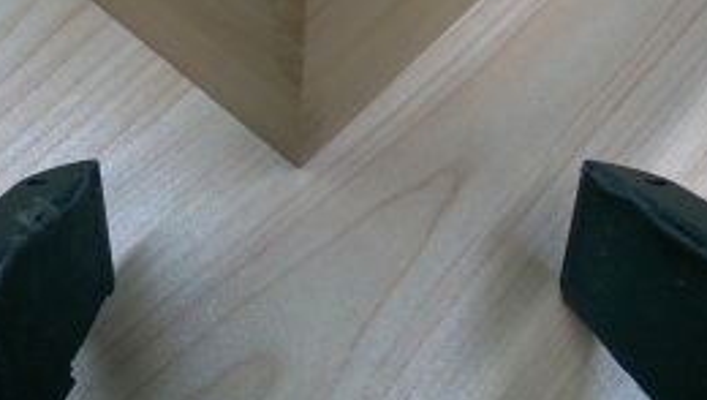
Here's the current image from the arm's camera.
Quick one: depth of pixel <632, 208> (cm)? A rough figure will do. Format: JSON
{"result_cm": 8}
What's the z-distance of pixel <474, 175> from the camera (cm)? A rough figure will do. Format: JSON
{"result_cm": 11}
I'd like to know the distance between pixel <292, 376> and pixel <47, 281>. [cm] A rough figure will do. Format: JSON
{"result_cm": 4}
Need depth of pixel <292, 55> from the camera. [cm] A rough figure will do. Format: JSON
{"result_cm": 8}
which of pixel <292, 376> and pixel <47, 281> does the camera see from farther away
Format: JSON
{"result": "pixel <292, 376>"}
